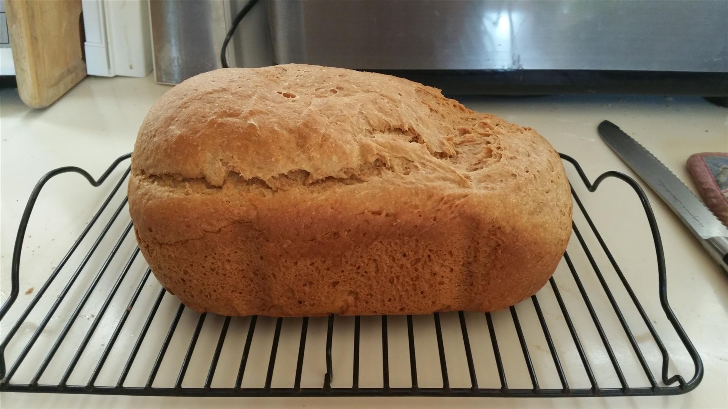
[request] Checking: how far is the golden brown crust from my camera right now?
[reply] 31.3 cm
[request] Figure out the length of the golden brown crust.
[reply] 22.5 cm
